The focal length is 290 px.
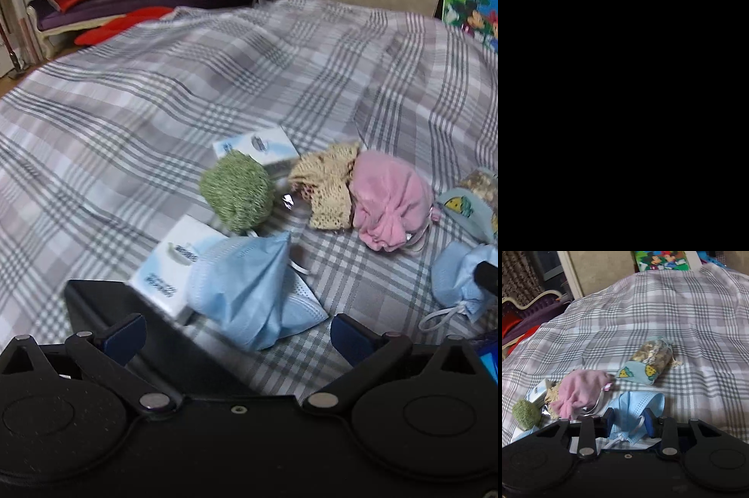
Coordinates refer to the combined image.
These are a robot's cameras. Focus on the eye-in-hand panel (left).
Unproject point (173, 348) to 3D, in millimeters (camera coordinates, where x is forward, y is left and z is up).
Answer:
(174, 48, -65)

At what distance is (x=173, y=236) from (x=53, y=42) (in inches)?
88.21

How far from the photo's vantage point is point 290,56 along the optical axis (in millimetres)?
388

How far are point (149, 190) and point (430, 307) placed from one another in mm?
290

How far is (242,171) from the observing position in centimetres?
20.2

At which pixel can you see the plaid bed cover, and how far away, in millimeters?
[122,127], 296 millimeters

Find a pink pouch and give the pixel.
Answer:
(387, 202)

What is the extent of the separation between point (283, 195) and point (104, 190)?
0.191m

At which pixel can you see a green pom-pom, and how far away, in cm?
[235, 191], 20.1 cm

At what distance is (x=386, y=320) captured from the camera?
204 millimetres

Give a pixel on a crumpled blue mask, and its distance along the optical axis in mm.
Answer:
(248, 288), 174 mm

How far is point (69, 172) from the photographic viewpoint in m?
0.278

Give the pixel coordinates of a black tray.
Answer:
[110,306]

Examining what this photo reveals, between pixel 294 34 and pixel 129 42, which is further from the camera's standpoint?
pixel 129 42

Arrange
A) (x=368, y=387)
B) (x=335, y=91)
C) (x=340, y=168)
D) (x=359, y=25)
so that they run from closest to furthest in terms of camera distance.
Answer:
(x=368, y=387), (x=340, y=168), (x=335, y=91), (x=359, y=25)

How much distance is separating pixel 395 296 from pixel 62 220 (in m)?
0.335

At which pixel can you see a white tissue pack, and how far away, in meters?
(168, 268), 0.202 meters

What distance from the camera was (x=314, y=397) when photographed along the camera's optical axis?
0.062 m

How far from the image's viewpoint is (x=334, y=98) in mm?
340

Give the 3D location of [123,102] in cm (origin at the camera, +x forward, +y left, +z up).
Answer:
(31.0, 16.0, 18.9)

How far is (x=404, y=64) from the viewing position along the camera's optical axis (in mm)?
344

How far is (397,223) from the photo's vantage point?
195 mm

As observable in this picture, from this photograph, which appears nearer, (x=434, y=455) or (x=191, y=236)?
(x=434, y=455)
